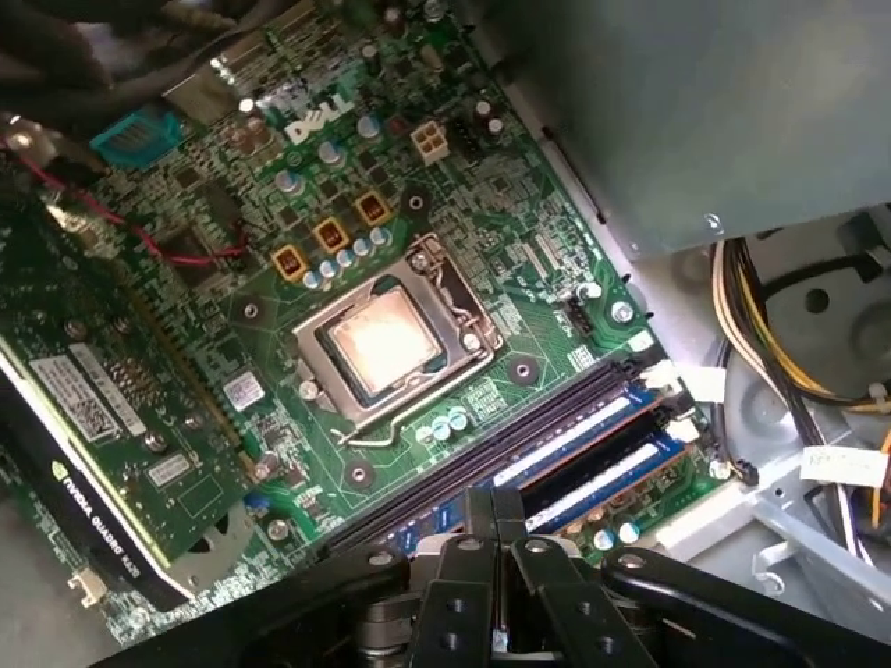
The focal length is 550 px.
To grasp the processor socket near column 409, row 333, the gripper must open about 6.8 cm.
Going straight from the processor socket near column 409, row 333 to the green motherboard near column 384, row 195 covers 5.3 cm.
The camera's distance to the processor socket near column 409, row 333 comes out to 20.5 cm.
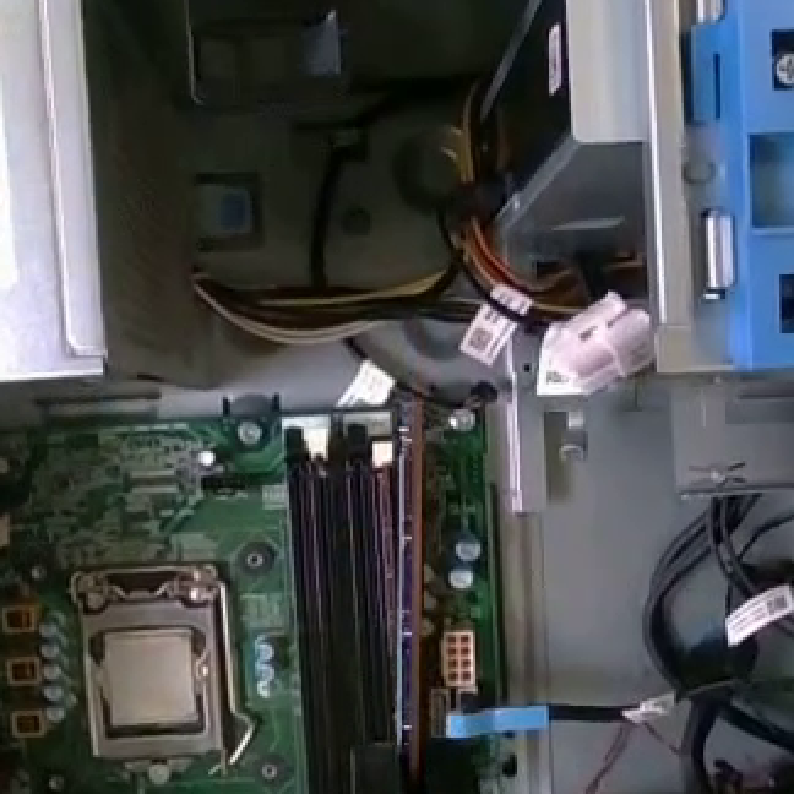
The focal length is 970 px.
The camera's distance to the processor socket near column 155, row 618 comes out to 33.2 cm.
